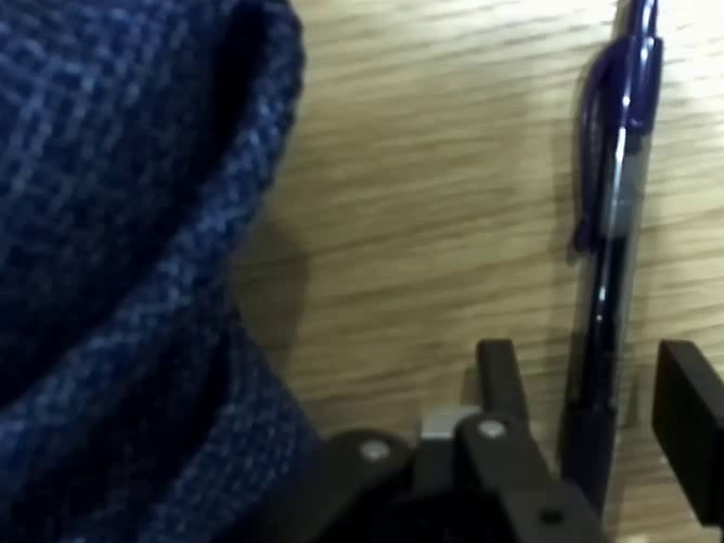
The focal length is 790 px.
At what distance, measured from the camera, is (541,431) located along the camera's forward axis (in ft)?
0.58

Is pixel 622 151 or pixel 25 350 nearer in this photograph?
pixel 25 350

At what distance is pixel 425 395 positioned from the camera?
0.578 feet

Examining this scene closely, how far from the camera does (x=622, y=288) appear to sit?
0.528ft

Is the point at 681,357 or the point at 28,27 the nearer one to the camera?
the point at 28,27

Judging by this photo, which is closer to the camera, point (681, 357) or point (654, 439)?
point (681, 357)

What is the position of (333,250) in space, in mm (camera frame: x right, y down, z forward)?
(-6, -4, 170)

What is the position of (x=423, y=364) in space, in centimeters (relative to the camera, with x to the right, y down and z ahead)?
(1.4, 2.1, 17.5)

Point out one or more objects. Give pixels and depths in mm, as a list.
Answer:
- pen (615, 238): 158 mm

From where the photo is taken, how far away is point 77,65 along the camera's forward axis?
9.6 centimetres

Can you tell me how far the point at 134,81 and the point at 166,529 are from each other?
0.232 ft

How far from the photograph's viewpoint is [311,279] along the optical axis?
0.564 ft

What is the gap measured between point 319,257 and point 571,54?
6.7 centimetres

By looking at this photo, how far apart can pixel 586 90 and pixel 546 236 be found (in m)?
0.03

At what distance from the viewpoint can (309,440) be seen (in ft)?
0.50

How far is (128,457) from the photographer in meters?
0.13

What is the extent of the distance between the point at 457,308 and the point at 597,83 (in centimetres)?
5.5

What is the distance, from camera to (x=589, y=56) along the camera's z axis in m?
0.16
